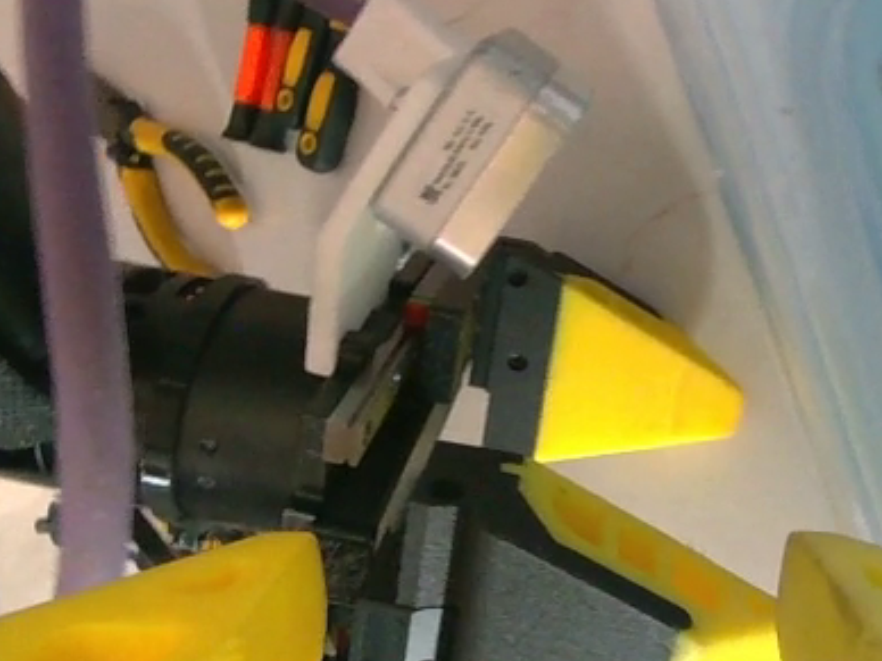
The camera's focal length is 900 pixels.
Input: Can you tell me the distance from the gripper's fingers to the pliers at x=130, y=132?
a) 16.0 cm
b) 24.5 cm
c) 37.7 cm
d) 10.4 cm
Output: c
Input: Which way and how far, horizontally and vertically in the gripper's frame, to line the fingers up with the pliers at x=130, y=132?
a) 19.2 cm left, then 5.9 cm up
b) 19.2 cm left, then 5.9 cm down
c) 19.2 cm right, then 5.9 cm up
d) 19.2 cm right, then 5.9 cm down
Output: b
